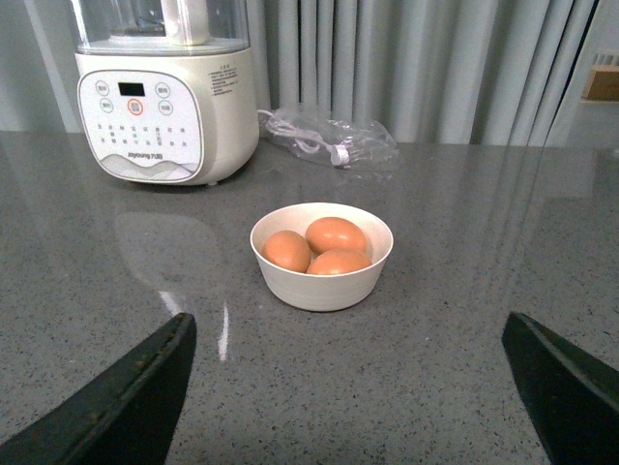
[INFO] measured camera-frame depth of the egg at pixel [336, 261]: 29.4 cm
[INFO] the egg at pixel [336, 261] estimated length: 4.7 cm
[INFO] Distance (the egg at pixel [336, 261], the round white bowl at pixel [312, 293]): 3.0 cm
